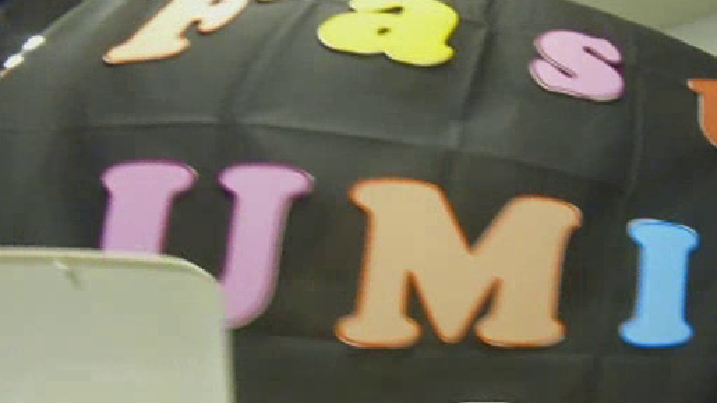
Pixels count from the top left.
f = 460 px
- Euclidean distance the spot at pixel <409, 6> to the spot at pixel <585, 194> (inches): 20
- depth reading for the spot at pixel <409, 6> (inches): 30
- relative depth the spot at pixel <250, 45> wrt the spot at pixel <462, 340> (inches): 4
